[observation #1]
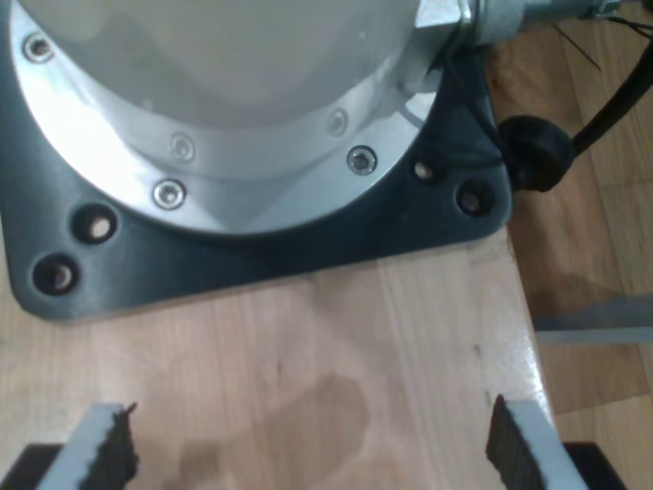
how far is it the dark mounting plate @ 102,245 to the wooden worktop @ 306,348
0.065 metres
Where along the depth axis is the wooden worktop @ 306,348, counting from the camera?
0.182 metres
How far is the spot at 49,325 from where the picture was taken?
0.176 metres
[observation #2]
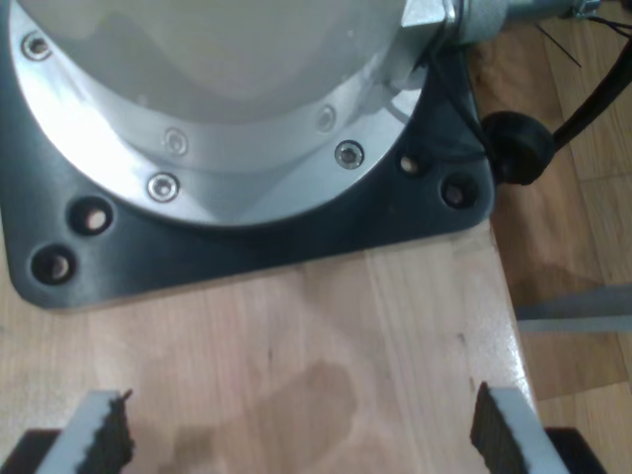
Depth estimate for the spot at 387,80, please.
0.119 metres
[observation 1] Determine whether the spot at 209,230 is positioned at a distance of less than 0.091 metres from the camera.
no
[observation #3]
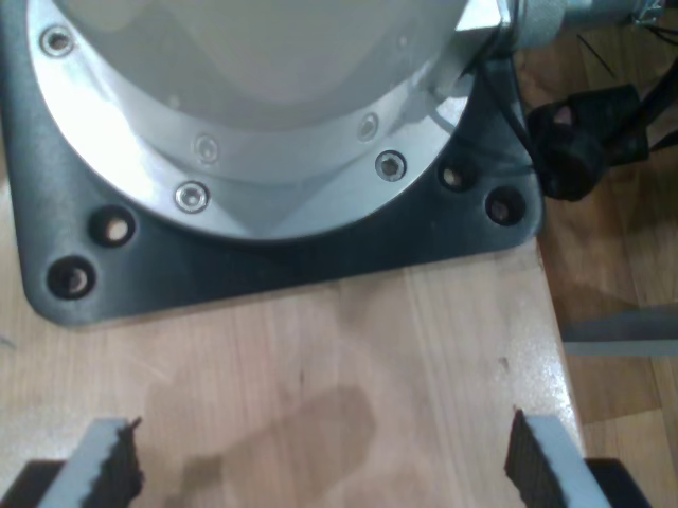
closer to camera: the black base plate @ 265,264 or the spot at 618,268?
the black base plate @ 265,264
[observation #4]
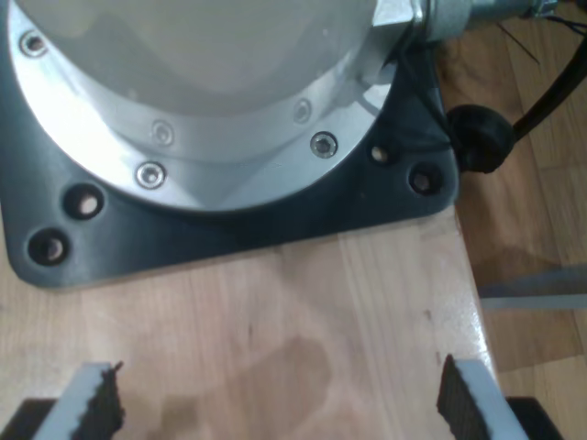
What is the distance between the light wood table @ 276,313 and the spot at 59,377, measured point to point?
0.069 metres
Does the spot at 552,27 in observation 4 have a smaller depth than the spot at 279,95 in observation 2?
no
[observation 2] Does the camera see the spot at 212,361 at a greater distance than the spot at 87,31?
yes
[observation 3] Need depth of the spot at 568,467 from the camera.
0.106 metres
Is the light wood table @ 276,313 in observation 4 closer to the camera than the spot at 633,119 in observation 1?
yes
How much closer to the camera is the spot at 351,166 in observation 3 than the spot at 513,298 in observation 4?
0.454 metres
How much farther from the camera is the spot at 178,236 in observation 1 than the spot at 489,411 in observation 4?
0.068 metres
